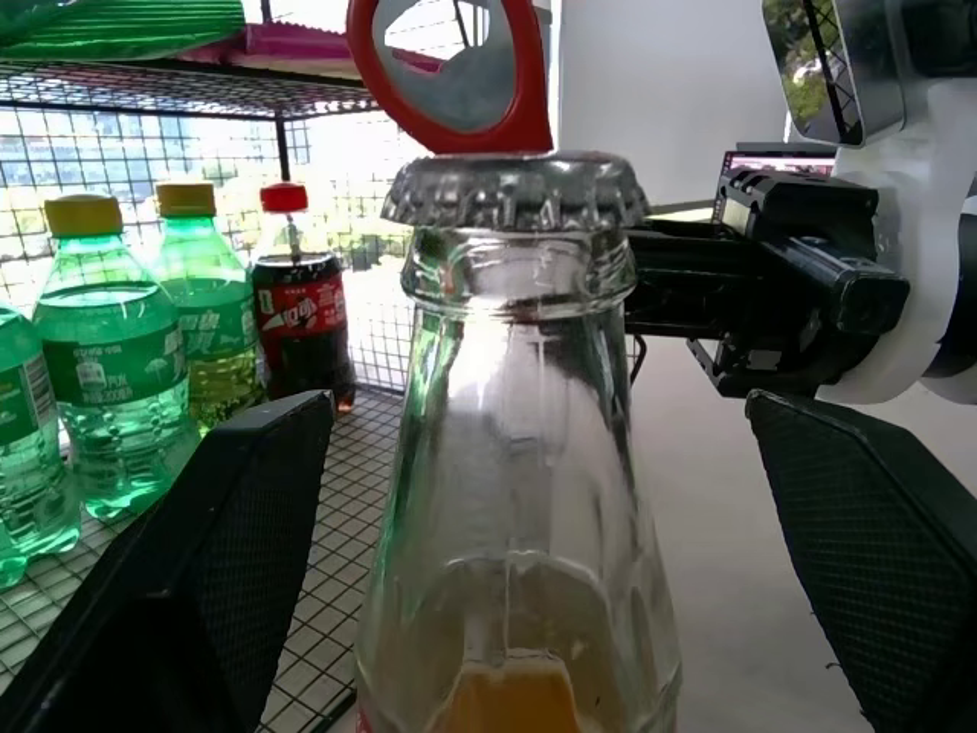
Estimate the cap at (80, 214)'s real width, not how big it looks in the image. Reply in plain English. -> Edge to edge, the cap at (80, 214) spans 1.8 centimetres.
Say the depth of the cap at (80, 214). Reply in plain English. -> The cap at (80, 214) lies at roughly 26.7 centimetres from the camera.
